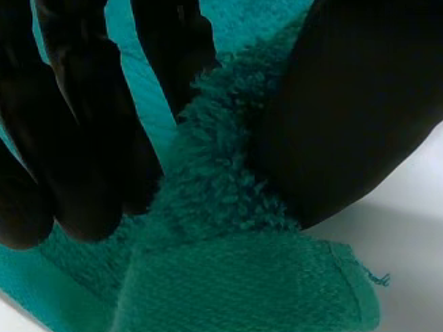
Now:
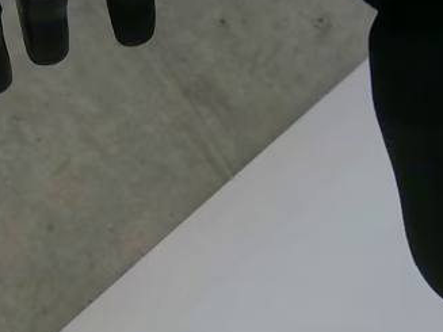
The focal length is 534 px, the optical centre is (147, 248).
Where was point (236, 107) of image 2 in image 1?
out of view
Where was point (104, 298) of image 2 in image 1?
out of view
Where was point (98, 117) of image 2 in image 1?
out of view
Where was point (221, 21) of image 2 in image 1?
out of view
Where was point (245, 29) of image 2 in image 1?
out of view
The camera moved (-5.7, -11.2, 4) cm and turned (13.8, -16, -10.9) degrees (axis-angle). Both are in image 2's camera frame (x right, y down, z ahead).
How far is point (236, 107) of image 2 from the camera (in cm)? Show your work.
Match in image 1: out of view, so can't triangulate
Depth ≈ 64.5 cm
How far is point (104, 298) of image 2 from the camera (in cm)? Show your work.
Match in image 1: out of view, so can't triangulate
Depth ≈ 60.9 cm
